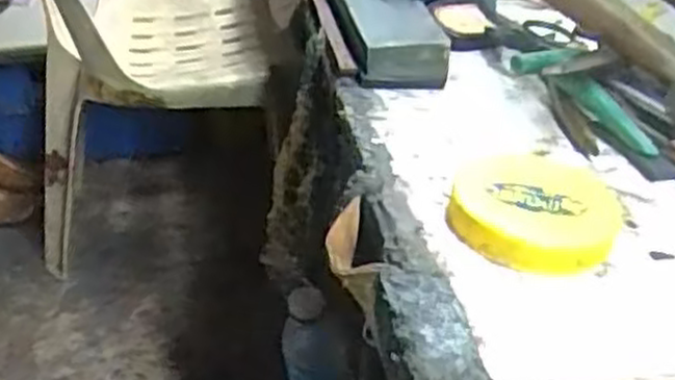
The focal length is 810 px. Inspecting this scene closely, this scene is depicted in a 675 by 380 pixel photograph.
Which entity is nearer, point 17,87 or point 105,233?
point 17,87

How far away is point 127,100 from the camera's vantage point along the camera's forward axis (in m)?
1.25

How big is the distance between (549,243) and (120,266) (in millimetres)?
1359

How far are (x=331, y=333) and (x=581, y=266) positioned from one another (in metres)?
0.33

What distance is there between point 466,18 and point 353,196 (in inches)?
10.03

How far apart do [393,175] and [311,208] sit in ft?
0.80

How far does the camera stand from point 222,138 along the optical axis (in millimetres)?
1612

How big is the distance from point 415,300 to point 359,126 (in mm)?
193

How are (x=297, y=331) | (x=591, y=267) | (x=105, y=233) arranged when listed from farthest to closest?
1. (x=105, y=233)
2. (x=297, y=331)
3. (x=591, y=267)

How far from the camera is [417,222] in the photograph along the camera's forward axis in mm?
457

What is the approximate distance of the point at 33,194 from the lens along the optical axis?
1596mm

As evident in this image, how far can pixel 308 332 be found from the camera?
71.9 centimetres

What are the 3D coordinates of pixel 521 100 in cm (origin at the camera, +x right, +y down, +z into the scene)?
(13.5, -6.6, 60.2)

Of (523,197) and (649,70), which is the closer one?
(523,197)

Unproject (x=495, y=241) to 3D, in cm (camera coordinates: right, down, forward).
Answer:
(8.2, 2.7, 42.5)

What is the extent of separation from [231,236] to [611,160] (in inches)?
42.36

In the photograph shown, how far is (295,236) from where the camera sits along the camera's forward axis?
0.74m

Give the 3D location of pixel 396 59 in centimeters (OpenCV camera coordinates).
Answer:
(4.3, -9.4, 58.9)

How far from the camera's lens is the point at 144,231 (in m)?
1.66

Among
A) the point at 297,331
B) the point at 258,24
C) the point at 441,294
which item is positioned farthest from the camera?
the point at 258,24

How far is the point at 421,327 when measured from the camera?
0.36 meters

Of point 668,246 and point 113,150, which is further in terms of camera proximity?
point 113,150

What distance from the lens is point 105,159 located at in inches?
70.24
